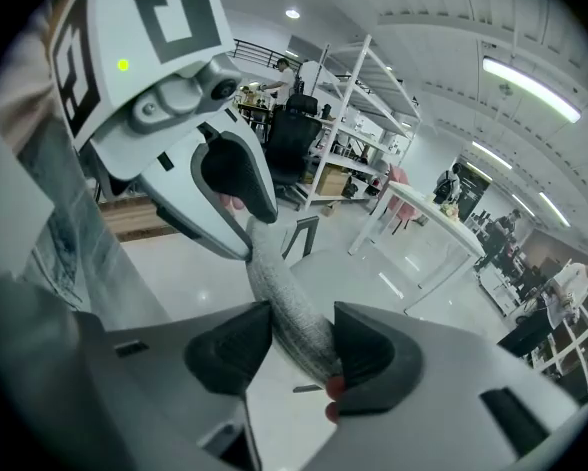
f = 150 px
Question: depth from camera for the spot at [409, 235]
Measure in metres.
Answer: 2.21

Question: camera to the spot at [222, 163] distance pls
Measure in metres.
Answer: 0.13

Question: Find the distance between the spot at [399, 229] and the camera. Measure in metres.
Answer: 2.26

